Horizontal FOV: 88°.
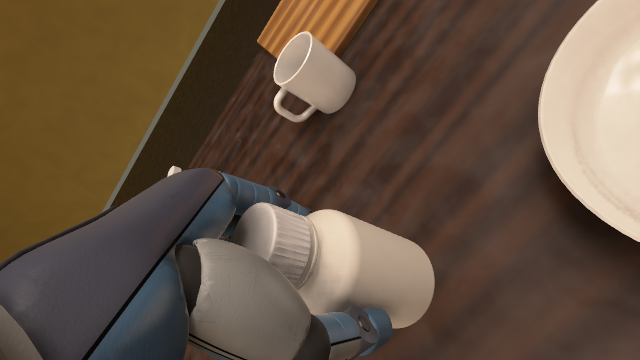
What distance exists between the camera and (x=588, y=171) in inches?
9.00

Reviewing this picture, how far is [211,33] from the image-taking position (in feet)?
15.870

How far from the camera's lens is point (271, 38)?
742mm

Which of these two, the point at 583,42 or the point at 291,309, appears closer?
the point at 291,309

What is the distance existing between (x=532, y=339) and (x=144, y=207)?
27.8 cm

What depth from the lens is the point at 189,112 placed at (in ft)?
14.075

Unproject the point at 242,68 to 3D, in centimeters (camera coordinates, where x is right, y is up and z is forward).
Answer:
(-79.8, 114.8, 344.5)

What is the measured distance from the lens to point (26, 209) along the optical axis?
5650 millimetres

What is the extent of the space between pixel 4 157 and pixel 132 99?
205.4 cm

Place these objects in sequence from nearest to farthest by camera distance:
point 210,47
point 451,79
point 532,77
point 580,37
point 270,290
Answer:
point 270,290, point 580,37, point 532,77, point 451,79, point 210,47

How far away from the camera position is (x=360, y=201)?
0.411 meters

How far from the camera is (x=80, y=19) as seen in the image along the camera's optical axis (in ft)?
15.164

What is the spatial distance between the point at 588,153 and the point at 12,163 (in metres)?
7.035

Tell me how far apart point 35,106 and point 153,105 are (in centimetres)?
156.8

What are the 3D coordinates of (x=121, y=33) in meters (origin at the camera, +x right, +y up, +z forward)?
(-2.903, 2.143, 4.895)

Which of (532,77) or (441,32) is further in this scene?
(441,32)

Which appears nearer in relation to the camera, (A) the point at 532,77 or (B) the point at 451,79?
(A) the point at 532,77

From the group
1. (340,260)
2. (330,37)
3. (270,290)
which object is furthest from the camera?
(330,37)

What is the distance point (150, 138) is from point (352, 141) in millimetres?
5684

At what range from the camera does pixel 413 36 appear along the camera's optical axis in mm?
442

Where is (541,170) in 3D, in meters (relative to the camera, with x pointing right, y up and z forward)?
(0.184, 0.008, 0.277)

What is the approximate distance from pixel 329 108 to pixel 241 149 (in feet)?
0.906

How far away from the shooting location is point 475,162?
0.321 m
